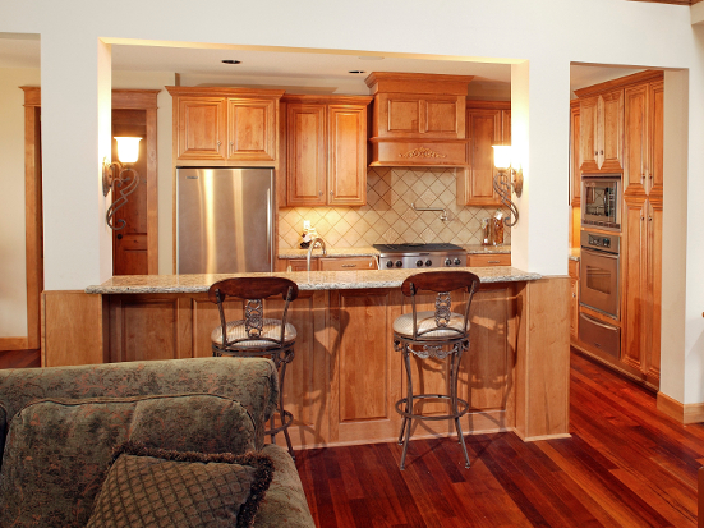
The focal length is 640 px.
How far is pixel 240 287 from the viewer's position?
288cm

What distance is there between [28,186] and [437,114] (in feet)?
11.9

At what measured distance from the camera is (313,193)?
226 inches

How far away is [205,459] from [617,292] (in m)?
4.21

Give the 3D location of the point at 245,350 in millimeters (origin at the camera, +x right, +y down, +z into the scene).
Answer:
(-497, 407, 2999)

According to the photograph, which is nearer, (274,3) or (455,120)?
(274,3)

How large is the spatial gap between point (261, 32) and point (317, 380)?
6.09ft

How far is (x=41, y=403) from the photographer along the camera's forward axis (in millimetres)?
1641

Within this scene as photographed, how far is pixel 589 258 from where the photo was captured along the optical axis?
533 centimetres

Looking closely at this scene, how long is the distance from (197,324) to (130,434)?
1.83m

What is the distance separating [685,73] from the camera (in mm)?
3795

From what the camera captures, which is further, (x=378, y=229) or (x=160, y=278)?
(x=378, y=229)

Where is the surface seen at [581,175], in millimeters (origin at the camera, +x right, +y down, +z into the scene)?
(1927, -739, 5387)

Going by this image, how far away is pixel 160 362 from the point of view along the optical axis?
188 cm

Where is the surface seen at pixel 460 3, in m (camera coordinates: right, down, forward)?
(0.58, -1.40, 3.45)

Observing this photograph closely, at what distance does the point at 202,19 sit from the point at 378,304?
1.74m

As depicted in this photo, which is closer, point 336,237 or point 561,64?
point 561,64

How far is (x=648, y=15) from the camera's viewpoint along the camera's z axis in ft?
12.1

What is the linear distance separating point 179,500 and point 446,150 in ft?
15.9

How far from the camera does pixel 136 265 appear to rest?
6.33 meters

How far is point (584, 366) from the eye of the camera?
17.1ft
